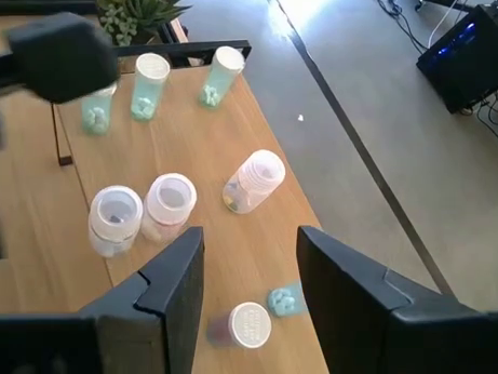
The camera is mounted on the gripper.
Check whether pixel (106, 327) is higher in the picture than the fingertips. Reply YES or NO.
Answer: NO
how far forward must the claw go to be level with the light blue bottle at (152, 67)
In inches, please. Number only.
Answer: 7.5
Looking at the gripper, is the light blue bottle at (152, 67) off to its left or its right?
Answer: left
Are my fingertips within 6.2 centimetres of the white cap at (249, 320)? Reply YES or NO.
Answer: NO
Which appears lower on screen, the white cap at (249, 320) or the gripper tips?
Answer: the white cap at (249, 320)
